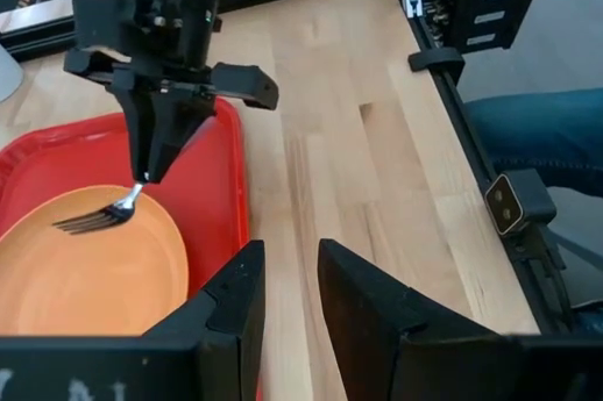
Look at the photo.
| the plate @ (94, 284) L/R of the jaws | Left |
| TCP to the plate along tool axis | 246 mm |
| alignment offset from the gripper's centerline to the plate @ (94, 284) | Left by 184 mm, down by 170 mm |
